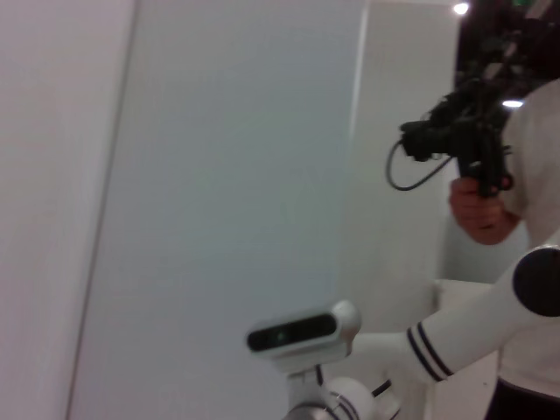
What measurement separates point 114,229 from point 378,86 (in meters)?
1.340

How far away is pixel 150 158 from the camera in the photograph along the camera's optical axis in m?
0.873

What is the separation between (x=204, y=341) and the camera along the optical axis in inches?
32.56

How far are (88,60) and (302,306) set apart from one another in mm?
487

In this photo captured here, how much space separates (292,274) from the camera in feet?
2.721

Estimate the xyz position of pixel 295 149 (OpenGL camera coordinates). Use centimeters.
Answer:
(3.4, 10.2, -85.4)

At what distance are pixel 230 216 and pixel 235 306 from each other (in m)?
0.142

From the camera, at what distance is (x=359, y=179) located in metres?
1.916

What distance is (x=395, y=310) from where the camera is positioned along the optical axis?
1820 mm

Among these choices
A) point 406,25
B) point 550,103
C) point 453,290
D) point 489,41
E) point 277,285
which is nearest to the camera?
point 277,285

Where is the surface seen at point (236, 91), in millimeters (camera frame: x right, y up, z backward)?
(-61, 199, -874)

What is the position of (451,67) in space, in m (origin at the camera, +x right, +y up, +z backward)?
(0.628, 0.516, -1.909)

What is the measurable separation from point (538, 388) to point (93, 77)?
888 mm

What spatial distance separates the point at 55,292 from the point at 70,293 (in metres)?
0.042

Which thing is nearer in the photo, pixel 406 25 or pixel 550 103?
pixel 550 103

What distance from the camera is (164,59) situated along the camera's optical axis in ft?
2.925

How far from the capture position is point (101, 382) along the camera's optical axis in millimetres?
832

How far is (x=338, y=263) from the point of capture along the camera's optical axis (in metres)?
0.827

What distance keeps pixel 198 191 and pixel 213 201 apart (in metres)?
0.030

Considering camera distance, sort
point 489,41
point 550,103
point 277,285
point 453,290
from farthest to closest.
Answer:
point 453,290 → point 489,41 → point 550,103 → point 277,285

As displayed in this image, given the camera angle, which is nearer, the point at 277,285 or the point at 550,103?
the point at 277,285

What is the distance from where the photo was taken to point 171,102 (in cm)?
88.1

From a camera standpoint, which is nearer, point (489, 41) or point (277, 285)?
point (277, 285)
